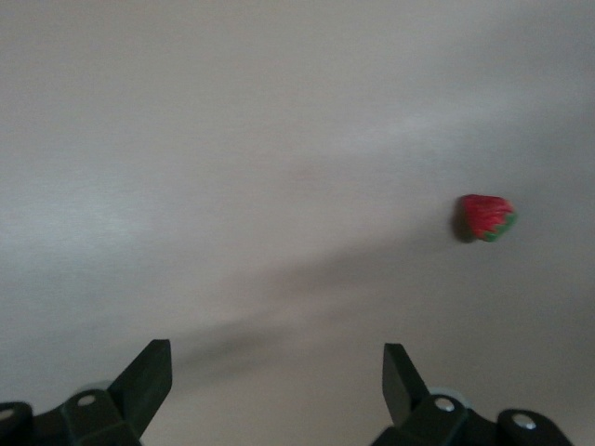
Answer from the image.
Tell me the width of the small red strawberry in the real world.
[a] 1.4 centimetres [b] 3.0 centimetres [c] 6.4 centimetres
[b] 3.0 centimetres
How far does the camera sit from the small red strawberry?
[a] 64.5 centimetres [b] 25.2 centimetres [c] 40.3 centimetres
[b] 25.2 centimetres
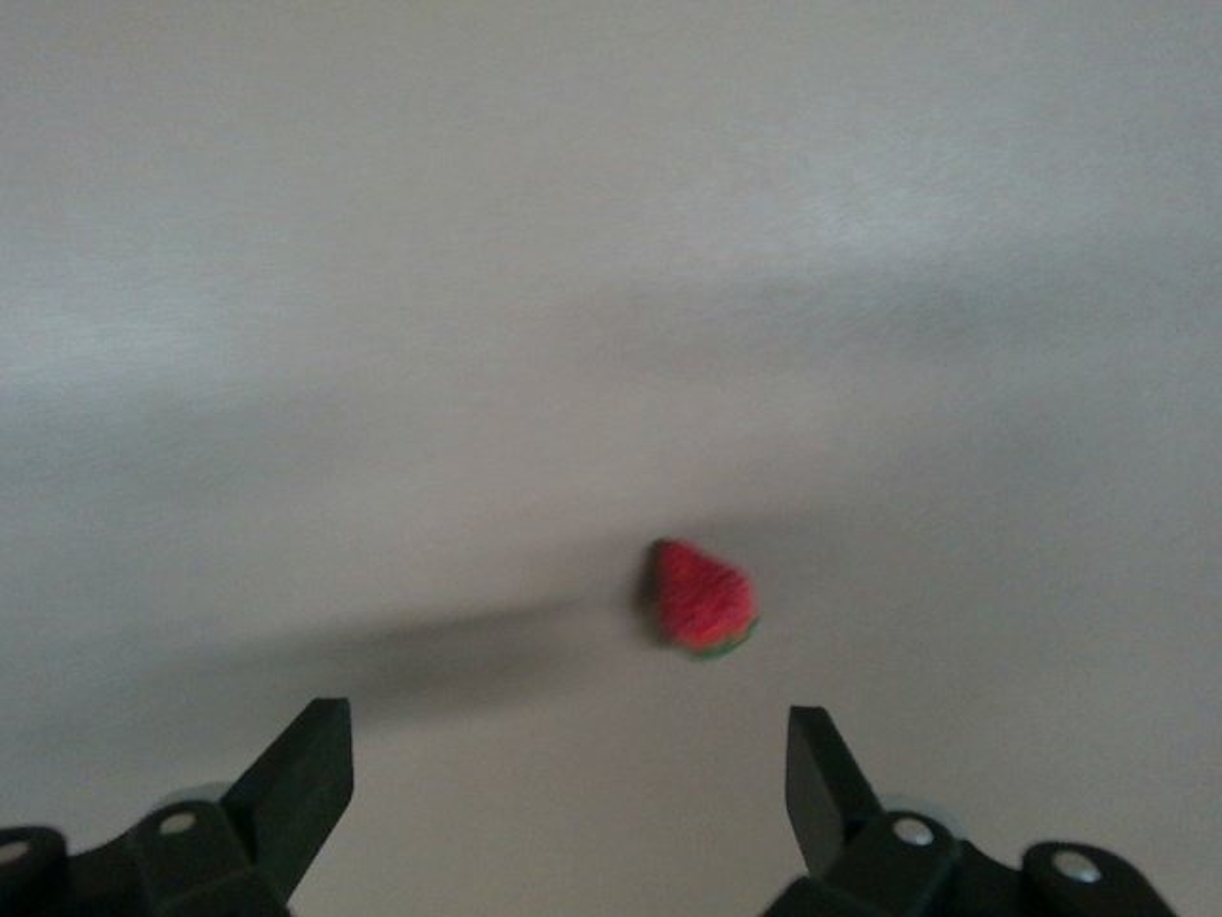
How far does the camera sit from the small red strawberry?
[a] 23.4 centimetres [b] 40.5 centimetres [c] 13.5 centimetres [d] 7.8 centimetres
[a] 23.4 centimetres
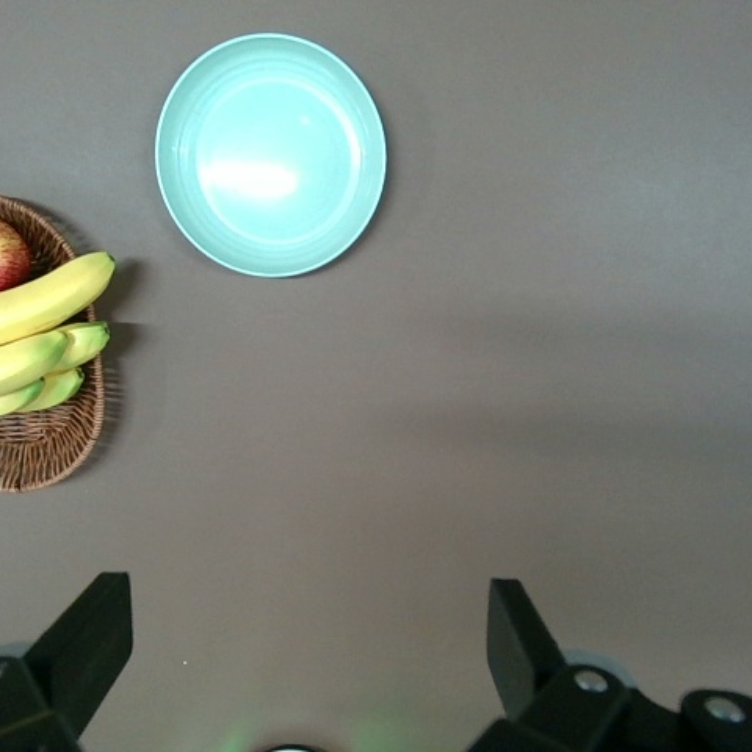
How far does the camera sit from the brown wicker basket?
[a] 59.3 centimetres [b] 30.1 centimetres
[a] 59.3 centimetres
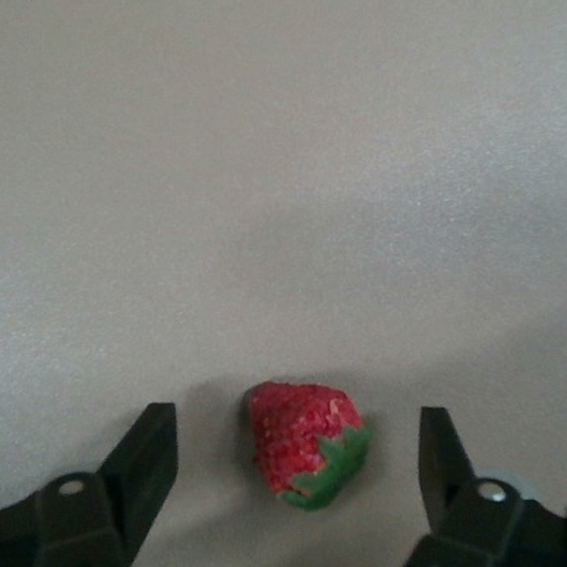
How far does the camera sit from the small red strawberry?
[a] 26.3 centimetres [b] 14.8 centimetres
[b] 14.8 centimetres
